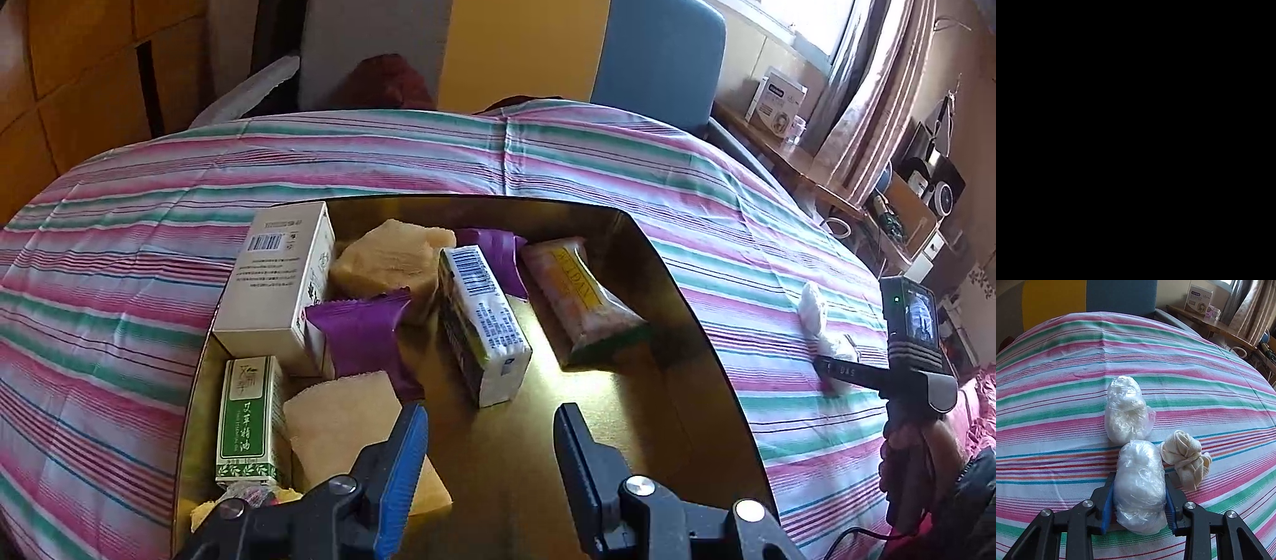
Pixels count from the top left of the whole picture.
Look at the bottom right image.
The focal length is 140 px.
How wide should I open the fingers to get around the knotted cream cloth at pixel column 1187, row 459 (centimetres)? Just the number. 3.0
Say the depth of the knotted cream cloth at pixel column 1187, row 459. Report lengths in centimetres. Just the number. 11.6
